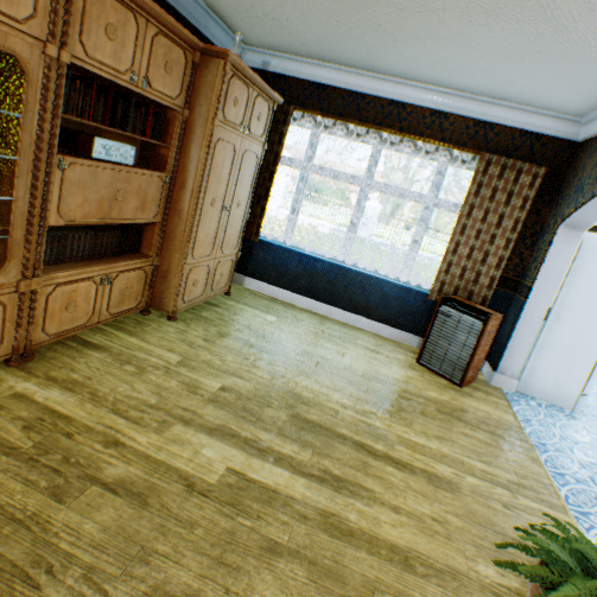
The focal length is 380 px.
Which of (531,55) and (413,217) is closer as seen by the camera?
(531,55)

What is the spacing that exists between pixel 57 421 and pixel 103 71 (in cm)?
223

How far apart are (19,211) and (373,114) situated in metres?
4.07

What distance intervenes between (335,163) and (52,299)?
238 ft

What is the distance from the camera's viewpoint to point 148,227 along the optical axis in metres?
3.68

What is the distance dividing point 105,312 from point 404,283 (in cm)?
367

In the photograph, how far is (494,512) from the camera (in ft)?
8.42

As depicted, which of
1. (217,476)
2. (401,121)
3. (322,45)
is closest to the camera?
(217,476)

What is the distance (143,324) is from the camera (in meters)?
3.70

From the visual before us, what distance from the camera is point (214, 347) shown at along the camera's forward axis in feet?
12.0

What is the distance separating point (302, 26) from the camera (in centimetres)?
377

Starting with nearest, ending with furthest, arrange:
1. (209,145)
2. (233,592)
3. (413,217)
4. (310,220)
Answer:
(233,592)
(209,145)
(310,220)
(413,217)

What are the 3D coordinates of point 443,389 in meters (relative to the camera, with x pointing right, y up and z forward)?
(1.58, -0.98, 4.18)

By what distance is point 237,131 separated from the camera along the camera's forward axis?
3.88 meters

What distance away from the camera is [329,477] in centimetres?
245

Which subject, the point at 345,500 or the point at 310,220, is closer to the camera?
the point at 345,500

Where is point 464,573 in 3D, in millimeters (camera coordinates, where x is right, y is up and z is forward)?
(869, -1432, 2058)

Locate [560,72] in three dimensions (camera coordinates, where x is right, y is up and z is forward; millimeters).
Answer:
(2303, 1983, 3201)

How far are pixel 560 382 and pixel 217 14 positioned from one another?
5.85 meters

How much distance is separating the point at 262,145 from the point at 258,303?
80.6 inches

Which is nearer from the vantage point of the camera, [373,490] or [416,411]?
[373,490]

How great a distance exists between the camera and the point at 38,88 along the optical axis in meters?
2.11

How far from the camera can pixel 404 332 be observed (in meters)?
5.25
